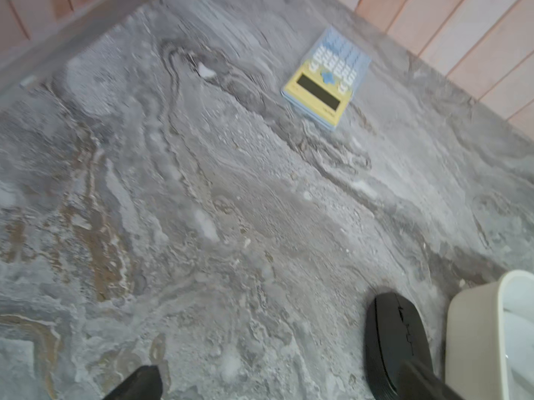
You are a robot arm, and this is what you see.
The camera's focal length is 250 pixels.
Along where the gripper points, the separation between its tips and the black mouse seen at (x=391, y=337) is 0.096 metres.
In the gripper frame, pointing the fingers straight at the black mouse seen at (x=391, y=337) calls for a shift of 0.099 metres to the right and 0.092 metres down.
